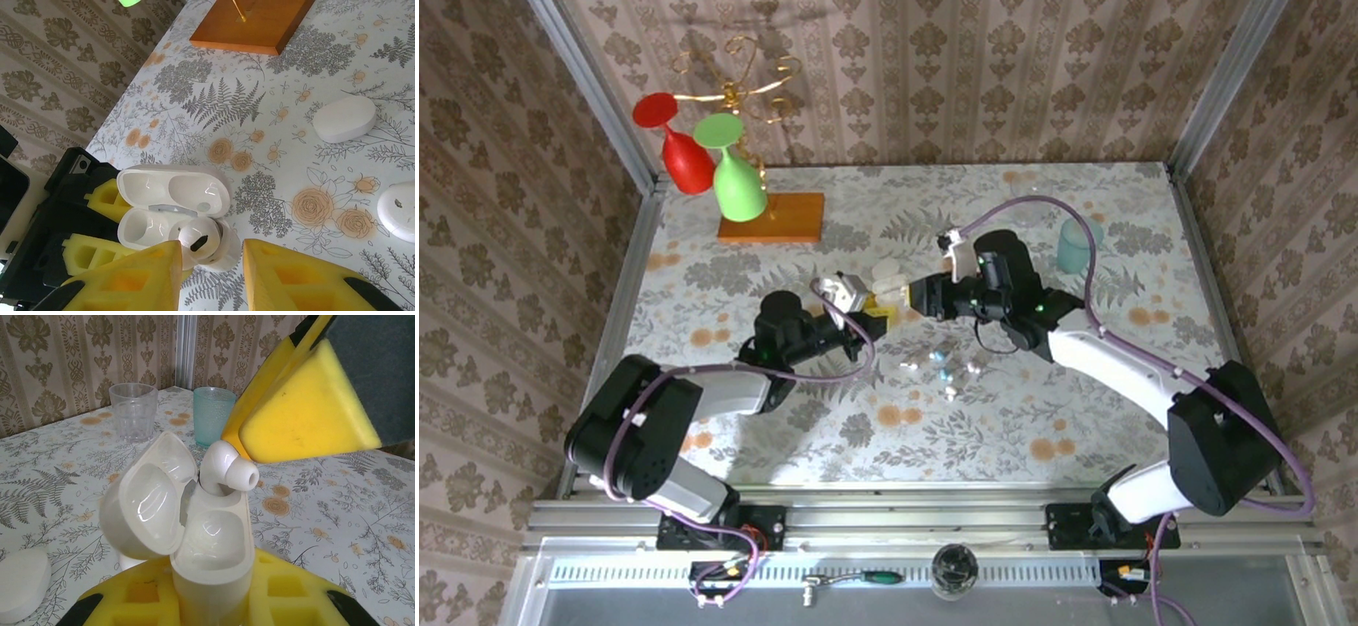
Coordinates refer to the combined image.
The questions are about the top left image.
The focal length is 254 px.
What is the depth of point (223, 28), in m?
0.459
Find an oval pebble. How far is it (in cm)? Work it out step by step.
Pixel: (343, 118)
Edges: (338, 100), (353, 138)
Span in pixels = √((353 − 338)² + (138 − 100)²) = 41 px
Physical span ≈ 4.3 cm
Distance = focal length × physical span ÷ span in pixels = 254 × 4.3 ÷ 41 = 26.6 cm
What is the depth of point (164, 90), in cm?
50.9
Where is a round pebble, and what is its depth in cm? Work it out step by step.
Pixel: (397, 210)
Edges: (395, 184), (395, 236)
Span in pixels = 236 − 184 = 52 px
Physical span ≈ 4.3 cm
Distance = focal length × physical span ÷ span in pixels = 254 × 4.3 ÷ 52 = 21.0 cm
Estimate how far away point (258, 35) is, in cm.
39.7
